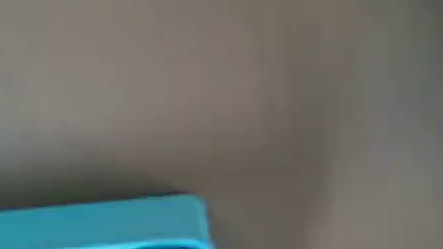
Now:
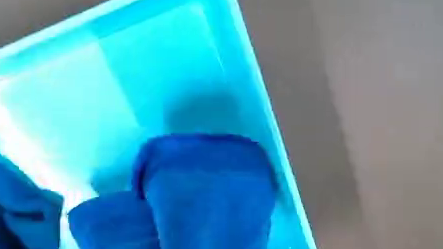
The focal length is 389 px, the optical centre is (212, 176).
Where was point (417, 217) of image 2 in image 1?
out of view
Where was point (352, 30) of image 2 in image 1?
out of view
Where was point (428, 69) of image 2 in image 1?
out of view
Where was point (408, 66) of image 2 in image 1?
out of view
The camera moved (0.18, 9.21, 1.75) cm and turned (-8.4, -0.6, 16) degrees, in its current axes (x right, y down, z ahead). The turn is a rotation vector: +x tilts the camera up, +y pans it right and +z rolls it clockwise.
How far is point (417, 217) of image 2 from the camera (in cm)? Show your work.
Match in image 1: out of view, so can't triangulate
Depth ≈ 34.2 cm
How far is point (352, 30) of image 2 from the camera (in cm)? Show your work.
Match in image 1: out of view, so can't triangulate
Depth ≈ 27.6 cm
